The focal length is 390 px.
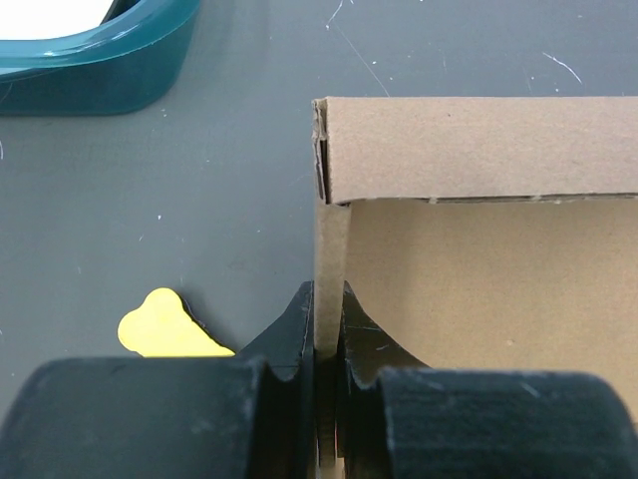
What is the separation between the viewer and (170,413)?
0.103 feet

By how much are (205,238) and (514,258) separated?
0.183 metres

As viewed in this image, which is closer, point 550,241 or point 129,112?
point 550,241

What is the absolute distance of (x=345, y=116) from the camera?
4.02 inches

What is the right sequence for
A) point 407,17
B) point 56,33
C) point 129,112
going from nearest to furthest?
1. point 56,33
2. point 129,112
3. point 407,17

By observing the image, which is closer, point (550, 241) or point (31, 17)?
point (550, 241)

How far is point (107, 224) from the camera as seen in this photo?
25.7 cm

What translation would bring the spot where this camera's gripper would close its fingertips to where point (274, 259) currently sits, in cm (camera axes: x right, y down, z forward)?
(-3.3, -0.6, 10.2)

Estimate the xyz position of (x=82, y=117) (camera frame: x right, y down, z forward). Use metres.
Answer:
(-0.180, -0.092, 0.287)

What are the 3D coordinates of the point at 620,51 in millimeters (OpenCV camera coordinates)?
(252, -160, 328)

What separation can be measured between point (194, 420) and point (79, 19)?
1.025 feet

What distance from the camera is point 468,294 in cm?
17.0

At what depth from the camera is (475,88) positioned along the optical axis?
1.011 feet

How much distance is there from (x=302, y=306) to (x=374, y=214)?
0.196 ft

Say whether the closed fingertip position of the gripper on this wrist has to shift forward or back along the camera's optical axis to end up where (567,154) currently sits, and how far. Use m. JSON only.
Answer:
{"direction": "back", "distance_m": 0.058}

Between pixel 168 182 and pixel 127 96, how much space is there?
69mm

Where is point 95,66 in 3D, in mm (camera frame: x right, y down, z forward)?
(-138, -105, 232)

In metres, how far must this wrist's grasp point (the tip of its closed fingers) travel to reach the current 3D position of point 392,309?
0.036

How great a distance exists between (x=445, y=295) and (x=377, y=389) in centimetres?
14.4

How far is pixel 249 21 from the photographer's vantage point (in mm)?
327

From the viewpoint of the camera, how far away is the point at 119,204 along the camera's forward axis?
0.861ft

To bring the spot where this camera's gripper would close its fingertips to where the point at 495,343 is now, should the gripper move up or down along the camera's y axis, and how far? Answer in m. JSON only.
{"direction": "down", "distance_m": 0.029}

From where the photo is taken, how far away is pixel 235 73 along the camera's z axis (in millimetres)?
306

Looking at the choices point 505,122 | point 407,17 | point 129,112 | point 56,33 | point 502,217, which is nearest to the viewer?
point 505,122

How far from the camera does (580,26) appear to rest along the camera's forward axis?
1.107 feet

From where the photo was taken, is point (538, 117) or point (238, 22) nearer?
point (538, 117)

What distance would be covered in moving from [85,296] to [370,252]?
0.612 ft
